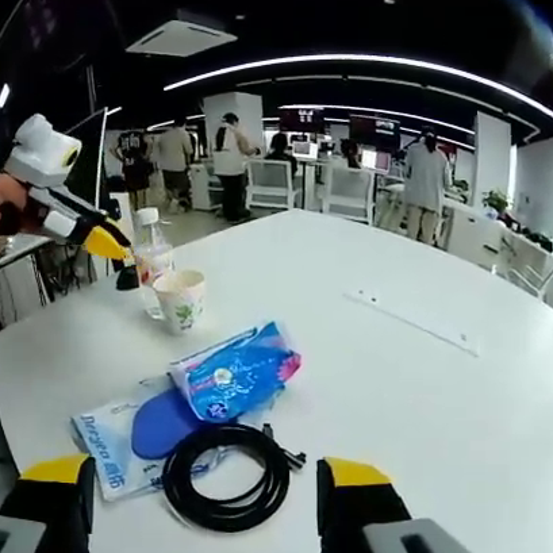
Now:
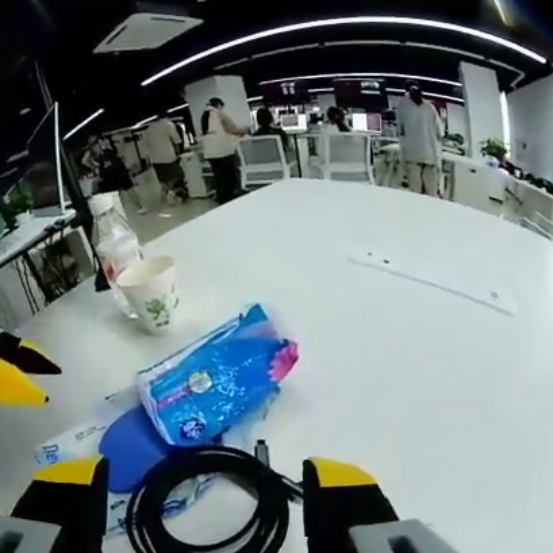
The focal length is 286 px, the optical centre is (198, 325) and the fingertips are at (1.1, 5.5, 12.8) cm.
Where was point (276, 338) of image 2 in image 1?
[284, 349]
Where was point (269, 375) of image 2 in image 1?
[277, 376]
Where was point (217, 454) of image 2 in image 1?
[234, 430]
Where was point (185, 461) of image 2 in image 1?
[210, 434]
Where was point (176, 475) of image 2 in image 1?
[201, 445]
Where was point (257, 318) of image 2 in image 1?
[271, 333]
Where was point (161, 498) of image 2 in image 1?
[189, 463]
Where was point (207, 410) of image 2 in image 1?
[228, 397]
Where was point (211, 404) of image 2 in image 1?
[231, 394]
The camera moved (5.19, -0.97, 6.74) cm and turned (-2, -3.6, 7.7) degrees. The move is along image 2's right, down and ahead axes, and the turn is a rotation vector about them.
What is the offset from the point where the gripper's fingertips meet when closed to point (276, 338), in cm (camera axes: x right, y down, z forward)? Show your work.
Match in image 1: (284, 349)
Lens distortion: small
With the camera's turn undone = (284, 349) rotated by (2, 3.6, -7.7) degrees = (306, 326)
Parallax in x = 306 - 276 = 30 px
Pixels from centre = 306 - 198 = 108 px
Depth = (focal length · move right - pixels from centre · move ahead) / parallax = (286 · 5.19 - 108 · 6.74) / 30 = (1484.34 - 727.92) / 30 = 756.42 / 30 = 25.2 cm
Right of the camera ≈ 7.1 cm
Down from the camera ≈ 1.2 cm
From the fingertips = (right, down, depth) - fingertips = (7.1, 1.2, 25.2) - (1.1, 5.5, 12.8) = (6.0, -4.3, 12.4) cm
Between the fingers? no
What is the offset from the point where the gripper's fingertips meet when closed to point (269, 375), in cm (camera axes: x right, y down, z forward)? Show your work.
Match in image 1: (277, 376)
Lens distortion: small
With the camera's turn undone = (277, 376) rotated by (2, 3.6, -7.7) degrees = (302, 354)
Parallax in x = 302 - 269 = 33 px
Pixels from centre = 302 - 198 = 104 px
Depth = (focal length · move right - pixels from centre · move ahead) / parallax = (286 · 5.19 - 104 · 6.74) / 33 = (1484.34 - 700.96) / 33 = 783.38 / 33 = 23.7 cm
Right of the camera ≈ 6.1 cm
Down from the camera ≈ 4.2 cm
From the fingertips = (right, down, depth) - fingertips = (6.1, 4.2, 23.7) - (1.1, 5.5, 12.8) = (5.0, -1.3, 10.9) cm
Between the fingers? no
